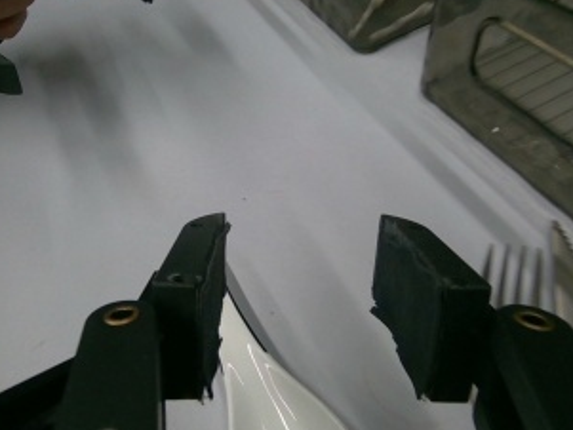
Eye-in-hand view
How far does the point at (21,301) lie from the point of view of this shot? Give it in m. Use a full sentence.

The point at (21,301) appears at a camera distance of 0.196 metres.

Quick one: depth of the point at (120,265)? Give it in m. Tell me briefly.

The point at (120,265) sits 0.201 metres from the camera.

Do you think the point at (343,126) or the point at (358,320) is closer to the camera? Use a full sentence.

Of the point at (358,320) and the point at (343,126), the one nearer the lens is the point at (358,320).

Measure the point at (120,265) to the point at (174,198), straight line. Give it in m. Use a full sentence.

The point at (120,265) and the point at (174,198) are 0.045 metres apart.

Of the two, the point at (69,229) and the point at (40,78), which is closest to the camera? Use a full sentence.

Between the point at (69,229) and the point at (40,78), the one more in the foreground is the point at (69,229).

